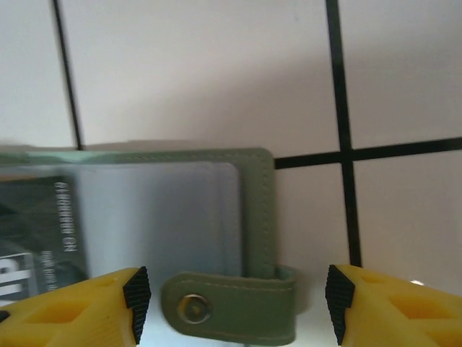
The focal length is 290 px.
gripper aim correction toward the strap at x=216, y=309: Left 7 mm / down 7 mm
